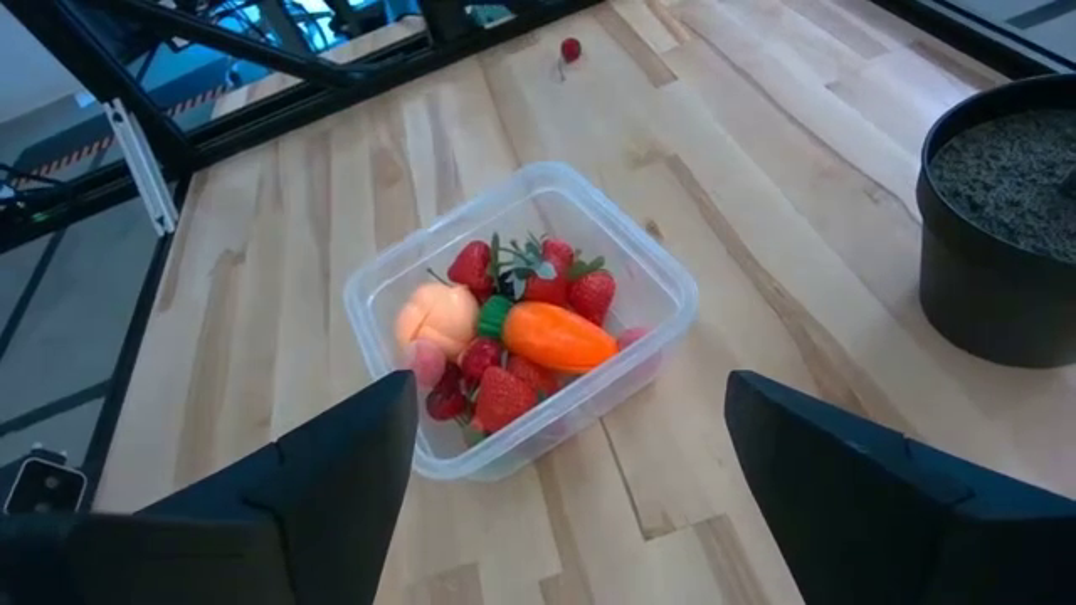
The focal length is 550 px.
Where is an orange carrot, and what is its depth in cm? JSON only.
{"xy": [555, 333], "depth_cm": 31.9}
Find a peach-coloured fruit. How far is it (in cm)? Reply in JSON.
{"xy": [434, 315], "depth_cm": 34.2}
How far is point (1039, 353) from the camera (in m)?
0.256
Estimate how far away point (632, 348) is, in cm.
26.2
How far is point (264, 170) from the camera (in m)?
0.611
